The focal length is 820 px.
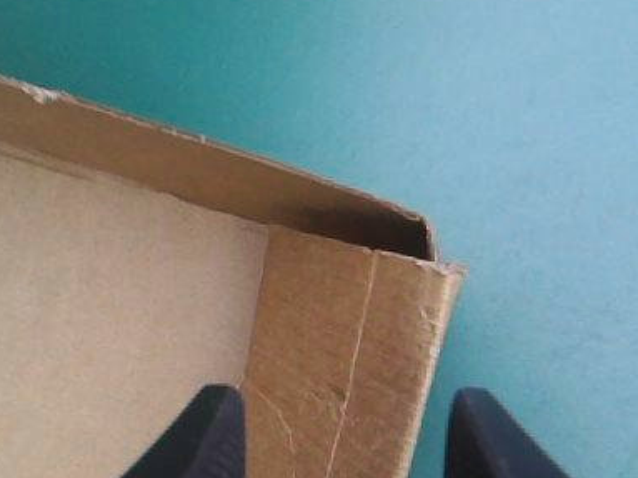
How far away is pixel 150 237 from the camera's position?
1.110 feet

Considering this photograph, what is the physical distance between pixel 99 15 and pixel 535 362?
0.233 meters

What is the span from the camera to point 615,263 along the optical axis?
312 millimetres

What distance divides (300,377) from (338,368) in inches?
1.08

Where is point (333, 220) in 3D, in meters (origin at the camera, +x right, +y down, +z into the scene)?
(0.005, -0.006, 0.277)

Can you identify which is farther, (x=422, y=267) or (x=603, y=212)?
(x=603, y=212)

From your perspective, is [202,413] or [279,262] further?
[279,262]

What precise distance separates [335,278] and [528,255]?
0.092 meters

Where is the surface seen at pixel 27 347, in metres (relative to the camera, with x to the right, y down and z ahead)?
(-0.119, 0.044, 0.341)

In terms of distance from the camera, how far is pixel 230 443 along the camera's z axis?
0.106 meters

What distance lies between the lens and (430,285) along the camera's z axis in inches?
8.57

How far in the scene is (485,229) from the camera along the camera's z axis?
322 millimetres

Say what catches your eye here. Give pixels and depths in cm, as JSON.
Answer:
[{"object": "teal-green cover", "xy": [635, 119], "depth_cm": 31.5}]

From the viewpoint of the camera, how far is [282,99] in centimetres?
34.1

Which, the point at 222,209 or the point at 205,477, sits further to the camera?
the point at 222,209

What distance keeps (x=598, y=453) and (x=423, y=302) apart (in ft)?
0.433

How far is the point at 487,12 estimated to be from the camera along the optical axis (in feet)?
1.081

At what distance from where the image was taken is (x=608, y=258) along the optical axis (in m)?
0.313
